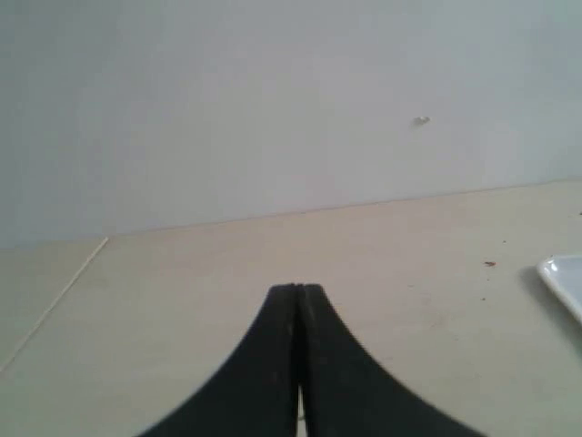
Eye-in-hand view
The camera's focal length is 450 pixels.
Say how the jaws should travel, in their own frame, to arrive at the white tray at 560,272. 27.9 cm right; 16.5 cm down; 31.1 cm forward
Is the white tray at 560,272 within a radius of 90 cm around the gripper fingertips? yes
